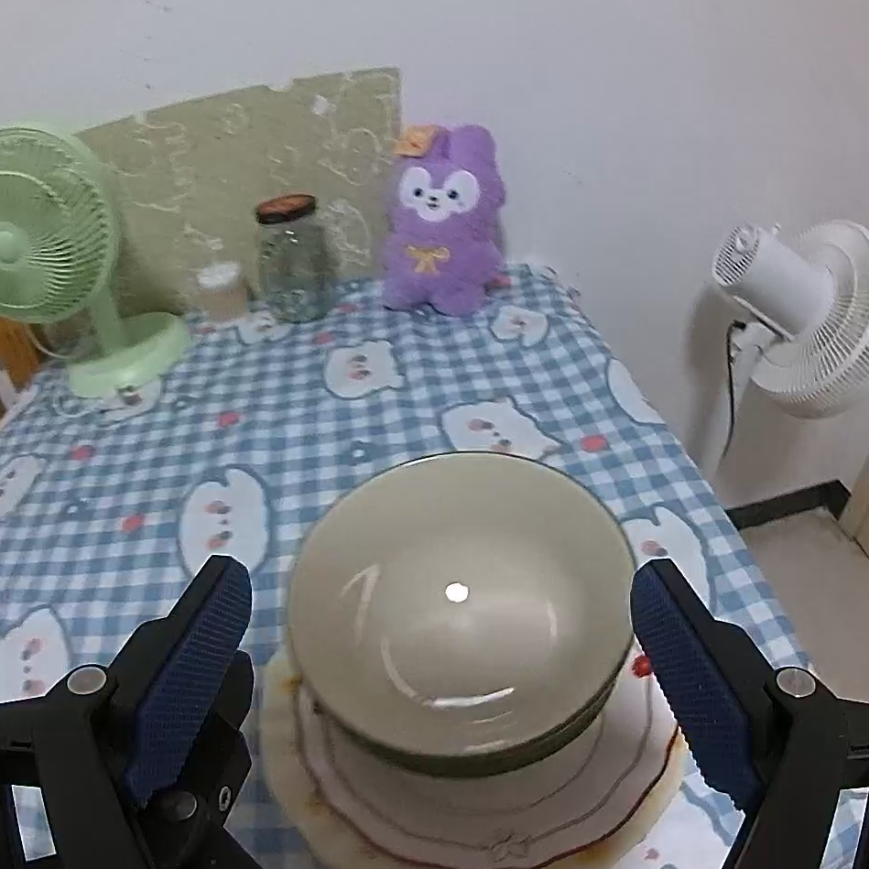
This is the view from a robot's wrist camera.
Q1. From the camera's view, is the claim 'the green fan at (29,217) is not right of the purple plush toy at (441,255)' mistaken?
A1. no

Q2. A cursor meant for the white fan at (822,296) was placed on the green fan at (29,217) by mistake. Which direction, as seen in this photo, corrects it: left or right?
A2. right

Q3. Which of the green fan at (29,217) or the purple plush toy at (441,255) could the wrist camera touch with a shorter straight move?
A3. the green fan

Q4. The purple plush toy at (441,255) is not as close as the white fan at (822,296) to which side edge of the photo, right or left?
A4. right

